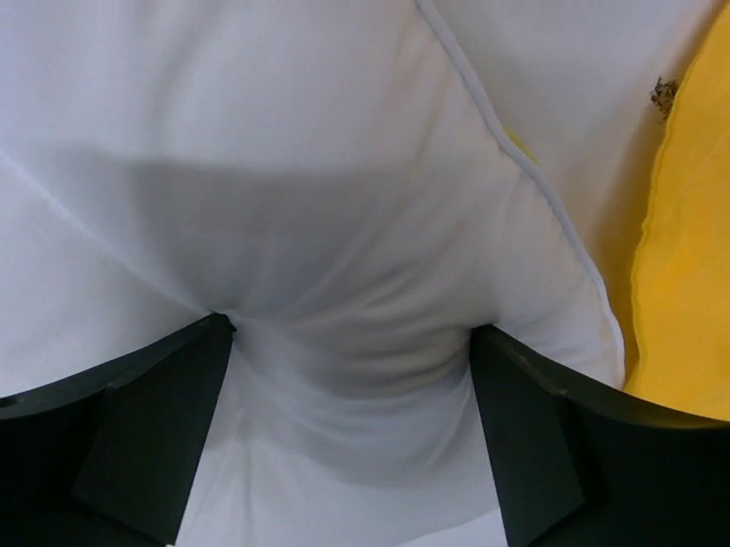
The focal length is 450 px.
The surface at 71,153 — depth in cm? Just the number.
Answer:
11.5
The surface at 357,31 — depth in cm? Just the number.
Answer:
11.3
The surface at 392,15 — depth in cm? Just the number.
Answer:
11.5
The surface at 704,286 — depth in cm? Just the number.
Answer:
20.6
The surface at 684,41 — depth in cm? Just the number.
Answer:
15.8
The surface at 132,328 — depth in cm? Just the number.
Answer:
13.7
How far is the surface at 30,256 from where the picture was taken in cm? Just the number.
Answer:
12.8
